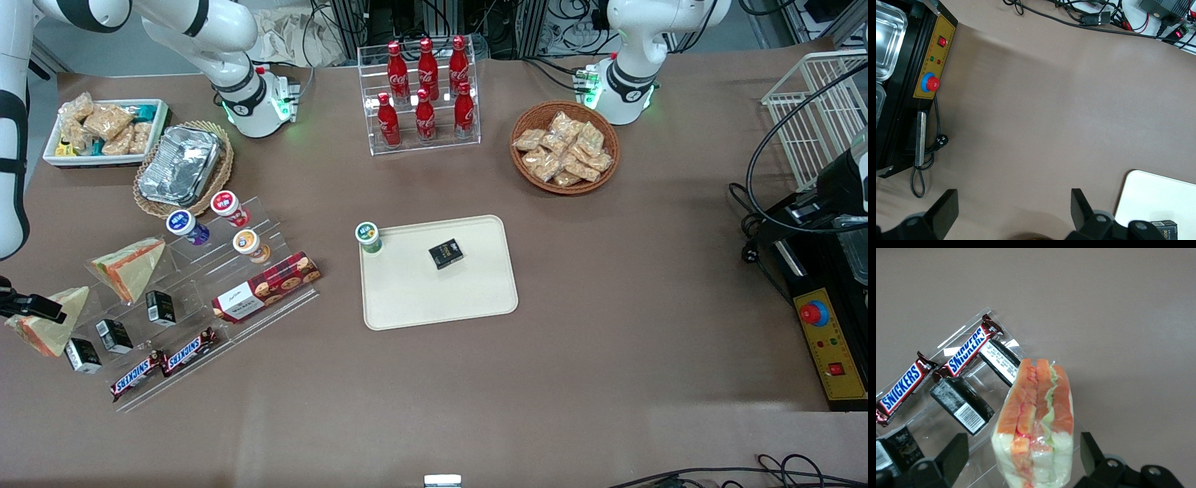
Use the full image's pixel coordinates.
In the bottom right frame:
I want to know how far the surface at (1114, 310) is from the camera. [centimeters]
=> 37.3 cm
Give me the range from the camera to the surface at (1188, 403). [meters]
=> 0.374 m
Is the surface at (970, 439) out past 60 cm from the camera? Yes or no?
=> no
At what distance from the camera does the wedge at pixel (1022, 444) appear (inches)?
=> 4.6 in
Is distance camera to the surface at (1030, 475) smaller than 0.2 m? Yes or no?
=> yes
